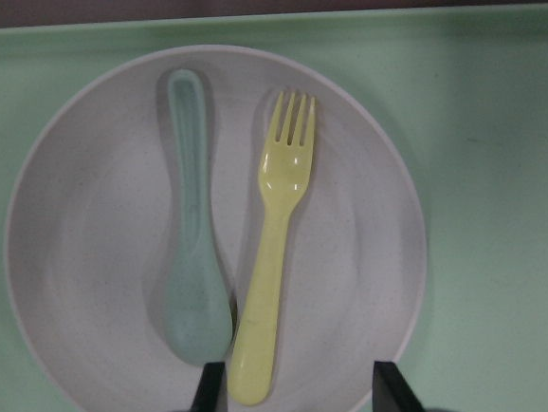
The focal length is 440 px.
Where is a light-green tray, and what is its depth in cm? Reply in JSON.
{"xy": [492, 189], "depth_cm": 22.7}
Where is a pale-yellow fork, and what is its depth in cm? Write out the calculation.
Pixel: (269, 285)
Endpoints: (241, 404), (299, 96)
Span in the image = sqrt((299 - 241)^2 + (404 - 96)^2) = 313 px
Actual span ≈ 15.8 cm
Distance = focal length * actual span / span in the image = 440 * 15.8 / 313 = 22.2 cm
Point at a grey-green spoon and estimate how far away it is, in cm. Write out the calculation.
Pixel: (189, 275)
Endpoints: (168, 76), (202, 365)
Span in the image = sqrt((202 - 168)^2 + (365 - 76)^2) = 291 px
Actual span ≈ 14.5 cm
Distance = focal length * actual span / span in the image = 440 * 14.5 / 291 = 21.9 cm
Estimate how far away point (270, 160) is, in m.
0.213
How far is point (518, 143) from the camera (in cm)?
22.4
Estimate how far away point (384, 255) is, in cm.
22.1
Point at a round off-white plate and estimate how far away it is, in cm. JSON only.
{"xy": [84, 237], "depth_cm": 22.4}
